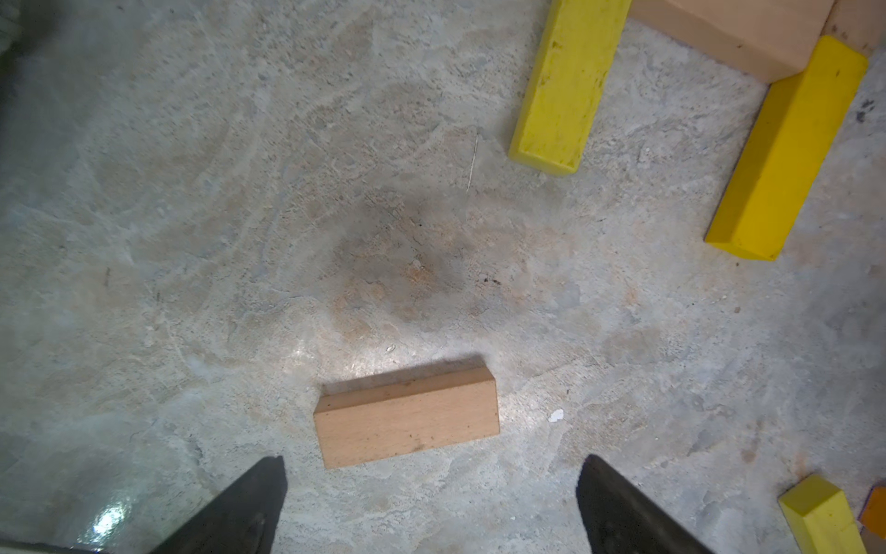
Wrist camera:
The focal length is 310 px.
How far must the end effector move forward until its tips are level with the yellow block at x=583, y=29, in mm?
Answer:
About 94 millimeters
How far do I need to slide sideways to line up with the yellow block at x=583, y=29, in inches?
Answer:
Right by 2.4 inches
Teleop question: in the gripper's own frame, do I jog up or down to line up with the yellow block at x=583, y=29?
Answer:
Up
